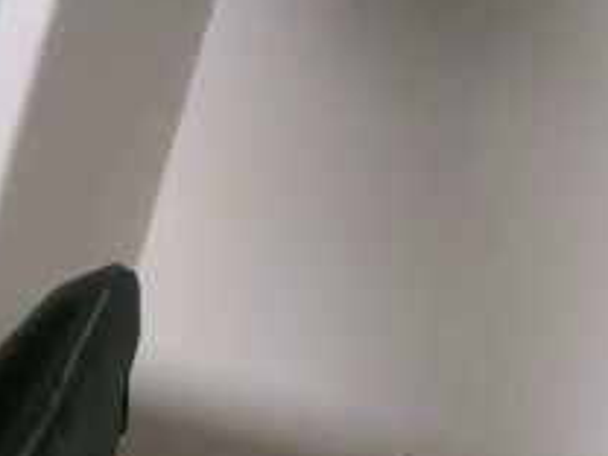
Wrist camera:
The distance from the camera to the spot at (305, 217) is 42.6 cm.
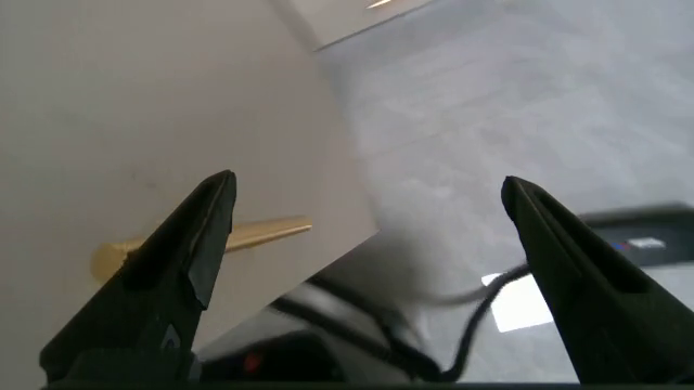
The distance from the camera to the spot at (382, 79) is 78.3 cm.
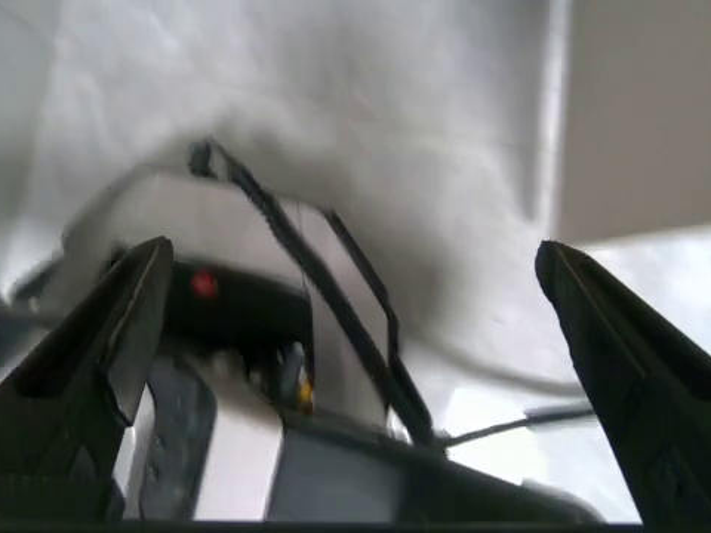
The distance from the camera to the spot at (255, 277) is 54.3 cm.
